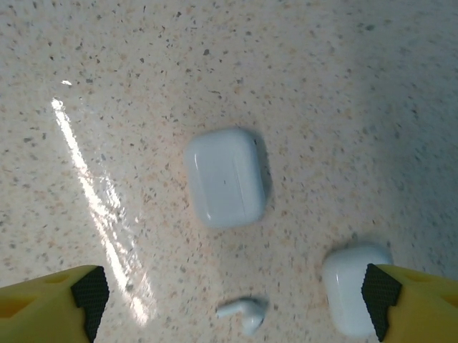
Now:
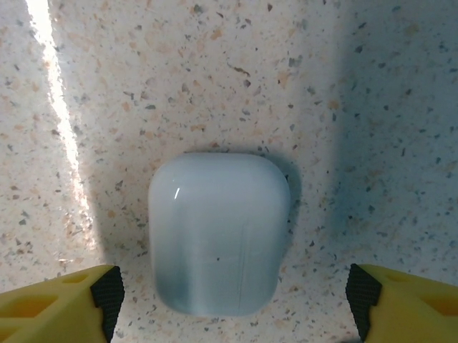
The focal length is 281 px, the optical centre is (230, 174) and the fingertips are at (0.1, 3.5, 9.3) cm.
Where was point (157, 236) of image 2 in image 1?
[192, 186]
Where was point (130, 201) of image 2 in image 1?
[174, 174]
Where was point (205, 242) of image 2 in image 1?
[215, 175]
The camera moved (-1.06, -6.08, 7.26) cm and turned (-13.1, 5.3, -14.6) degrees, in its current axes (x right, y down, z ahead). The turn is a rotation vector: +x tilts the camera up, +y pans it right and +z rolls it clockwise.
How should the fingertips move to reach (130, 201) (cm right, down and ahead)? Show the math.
Same point in image 1: (174, 174)
Lens distortion: small
Without the rotation = (174, 174) rotated by (13.1, -5.3, 14.6) degrees = (155, 90)
Disparity in y = 90 - 201 = -111 px
Pixels from centre = 90 - 174 = -84 px
Depth = (focal length · move down - pixels from centre · move ahead) / disparity = (281 · (-6.08) - (-84) · 7.26) / (-111) = (-1708.48 - (-609.84)) / (-111) = -1098.64 / (-111) = 9.9 cm
Right of the camera = (x - centre x) · depth / focal length = (130 - 230) · 9.9 / 281 = -3.5 cm
Down from the camera = (y - centre y) · depth / focal length = (201 - 174) · 9.9 / 281 = 1.0 cm
From the fingertips = (right, down, depth) - fingertips = (-3.5, 1.0, 9.9) - (0.1, 3.5, 9.3) = (-3.6, -2.5, 0.6) cm
Would closing now pinch that exact spot? no
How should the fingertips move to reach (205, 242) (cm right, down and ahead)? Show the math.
Same point in image 1: (215, 175)
Lens distortion: small
Without the rotation = (215, 175) rotated by (13.1, -5.3, 14.6) degrees = (197, 103)
Disparity in y = 103 - 242 = -139 px
Pixels from centre = 103 - 174 = -71 px
Depth = (focal length · move down - pixels from centre · move ahead) / disparity = (281 · (-6.08) - (-71) · 7.26) / (-139) = (-1708.48 - (-515.46)) / (-139) = -1193.02 / (-139) = 8.6 cm
Right of the camera = (x - centre x) · depth / focal length = (205 - 230) · 8.6 / 281 = -0.8 cm
Down from the camera = (y - centre y) · depth / focal length = (242 - 174) · 8.6 / 281 = 2.1 cm
From the fingertips = (right, down, depth) - fingertips = (-0.8, 2.1, 8.6) - (0.1, 3.5, 9.3) = (-0.9, -1.4, -0.7) cm
Would closing now pinch that exact spot? maybe
